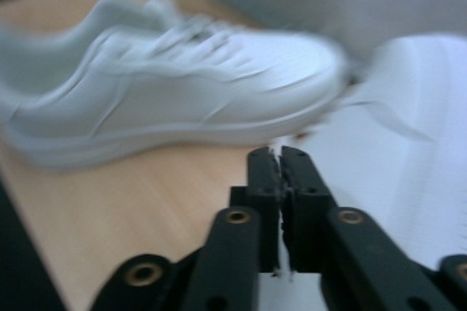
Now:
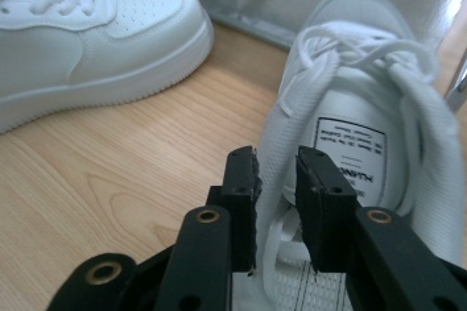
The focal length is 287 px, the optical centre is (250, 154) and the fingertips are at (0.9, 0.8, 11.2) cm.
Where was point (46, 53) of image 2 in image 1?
[193, 97]
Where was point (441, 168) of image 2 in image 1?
out of view
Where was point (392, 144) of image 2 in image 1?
out of view
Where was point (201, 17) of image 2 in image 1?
[334, 85]
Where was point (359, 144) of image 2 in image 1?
out of view
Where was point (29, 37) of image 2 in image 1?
[183, 84]
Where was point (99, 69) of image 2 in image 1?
[235, 115]
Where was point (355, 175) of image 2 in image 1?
out of view
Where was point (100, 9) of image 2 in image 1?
[247, 63]
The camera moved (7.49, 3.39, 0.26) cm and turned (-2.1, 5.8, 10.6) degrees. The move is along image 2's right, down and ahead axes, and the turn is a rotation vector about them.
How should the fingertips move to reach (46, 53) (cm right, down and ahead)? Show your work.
Match in image 1: (193, 97)
Lens distortion: small
Without the rotation = (193, 97) rotated by (2.1, -5.8, -10.6) degrees = (151, 99)
Parallax in x = 151 − 46 = 105 px
Pixels from centre = 151 − 250 = -99 px
Depth = (focal length × move right − pixels from centre × move ahead) / parallax = (287 × 7.49 − (-99) × 0.26) / 105 = (2149.63 − (-25.74)) / 105 = 2175.37 / 105 = 20.7 cm
Right of the camera ≈ -14.8 cm
Down from the camera ≈ -7.5 cm
Offset = (right, down, depth) − fingertips = (-14.8, -7.5, 20.7) − (0.9, 0.8, 11.2) = (-15.7, -8.3, 9.5) cm
Is that point where the fingertips would close? no
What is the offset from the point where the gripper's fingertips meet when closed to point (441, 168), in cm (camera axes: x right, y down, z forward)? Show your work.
Match in image 1: out of view, so can't triangulate
Estimated depth ≈ 10.8 cm
Right of the camera = (x − centre x) × depth / focal length = (441 − 250) × 10.8 / 287 = 7.2 cm
Down from the camera = (y − centre y) × depth / focal length = (168 − 154) × 10.8 / 287 = 0.5 cm
Offset = (right, down, depth) − fingertips = (7.2, 0.5, 10.8) − (0.9, 0.8, 11.2) = (6.3, -0.3, -0.4) cm
Is that point where the fingertips would close? no
